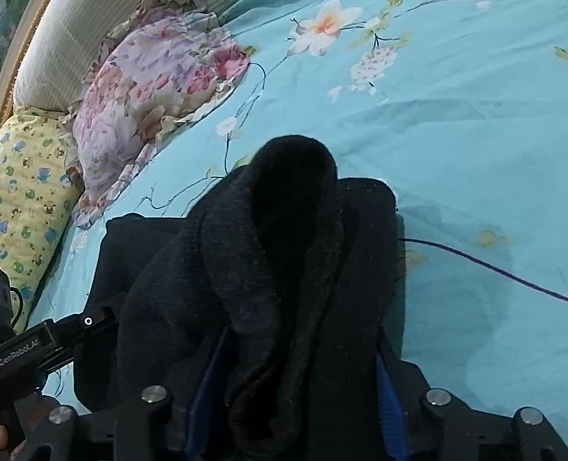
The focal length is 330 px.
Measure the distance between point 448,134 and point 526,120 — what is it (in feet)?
0.142

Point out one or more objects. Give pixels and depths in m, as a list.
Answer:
- pants (293, 195): 0.115 m

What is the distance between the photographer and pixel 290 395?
0.093 metres

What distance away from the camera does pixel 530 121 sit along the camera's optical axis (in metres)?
0.116

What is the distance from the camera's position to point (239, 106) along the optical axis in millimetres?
372

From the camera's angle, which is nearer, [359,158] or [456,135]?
[456,135]

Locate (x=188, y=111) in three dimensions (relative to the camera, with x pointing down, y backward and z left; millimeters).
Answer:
(-180, -463, 144)

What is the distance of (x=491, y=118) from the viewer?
0.135 m

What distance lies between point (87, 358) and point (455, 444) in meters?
0.237

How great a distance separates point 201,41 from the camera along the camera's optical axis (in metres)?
0.458

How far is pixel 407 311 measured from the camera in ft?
0.392

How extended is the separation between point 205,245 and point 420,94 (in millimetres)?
160

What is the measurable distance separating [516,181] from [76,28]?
72.8 cm

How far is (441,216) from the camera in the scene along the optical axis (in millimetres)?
131

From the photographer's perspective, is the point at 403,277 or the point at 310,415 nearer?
the point at 310,415

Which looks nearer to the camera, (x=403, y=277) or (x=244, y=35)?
(x=403, y=277)

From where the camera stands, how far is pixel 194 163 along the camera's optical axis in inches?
14.46

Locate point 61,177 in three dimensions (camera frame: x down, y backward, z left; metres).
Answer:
(-0.123, -0.605, 0.490)
